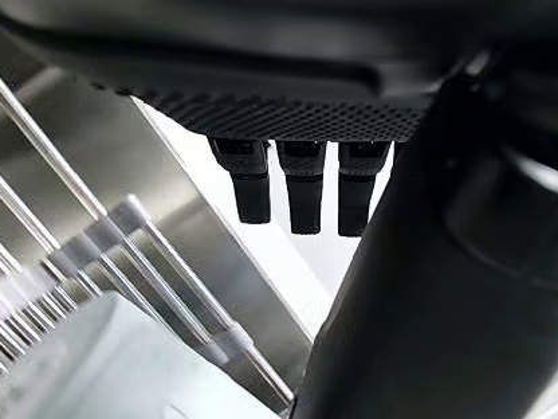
[request] Identify whichever of the spot at 47,289 and the spot at 252,79 lies farther from the camera. Tell me briefly.
[reply] Probably the spot at 47,289.
[request] By what amount is the spot at 54,75 deeper than the spot at 50,378? Answer in a sentence.
[reply] The spot at 54,75 sits 239 millimeters further back.
[request] So how far away from us is the spot at 161,181 in this picture? Tell me briefly.
[reply] Roughly 358 millimeters.
[request] Could you tell me how far apart the spot at 47,289 and the spot at 54,75 really are? Tell me briefly.
[reply] approx 192 millimeters
[request] Can you tell how far the spot at 118,245 is from the camera? Answer in a sentence.
[reply] It's about 241 millimeters away.
